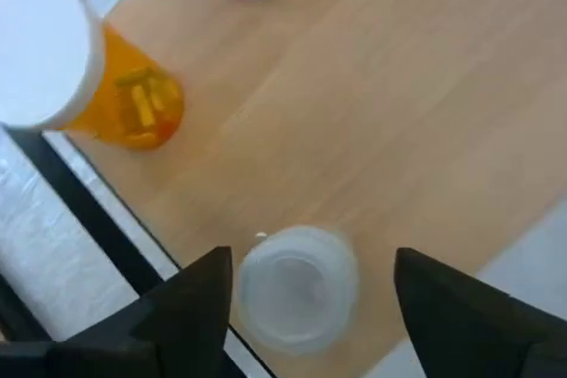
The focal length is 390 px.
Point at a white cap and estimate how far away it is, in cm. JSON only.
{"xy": [32, 47], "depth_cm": 11.5}
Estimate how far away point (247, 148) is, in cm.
17.1
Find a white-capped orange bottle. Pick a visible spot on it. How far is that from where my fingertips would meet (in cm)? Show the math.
Where the fingertips would meet: pixel (315, 264), depth ≈ 11.0 cm
White-capped orange bottle: pixel (59, 77), depth ≈ 11.4 cm
Forward = object depth - fingertip depth = 11.4 - 11.0 = 0.4 cm
Right of the fingertips ≈ -7.5 cm
Down from the fingertips ≈ -5.4 cm
Total distance = √(forward² + right² + down²) = √(0.4² + (-7.5)² + (-5.4)²) = 9.3 cm
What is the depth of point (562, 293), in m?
0.274
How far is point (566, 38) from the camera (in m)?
0.146
